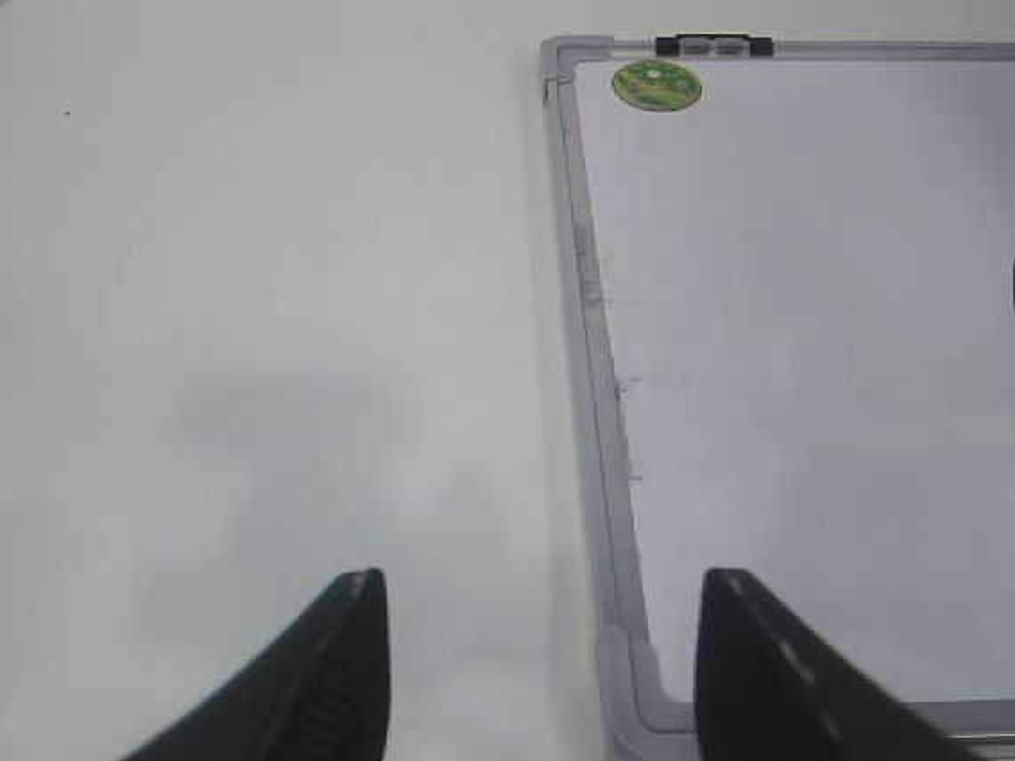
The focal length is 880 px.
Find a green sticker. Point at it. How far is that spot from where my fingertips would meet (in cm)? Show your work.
Where the fingertips would meet: at (545, 632), depth ≈ 12.0 cm
Green sticker: at (654, 85), depth ≈ 53.5 cm
Ahead = object depth − fingertip depth = 53.5 − 12.0 = 41.5 cm
Right of the fingertips ≈ 7.4 cm
Down from the fingertips ≈ -22.3 cm
Distance = √(ahead² + right² + down²) = √(41.5² + 7.4² + (-22.3)²) = 47.7 cm
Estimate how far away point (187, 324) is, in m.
0.418
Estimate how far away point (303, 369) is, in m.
0.404
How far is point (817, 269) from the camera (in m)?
0.442
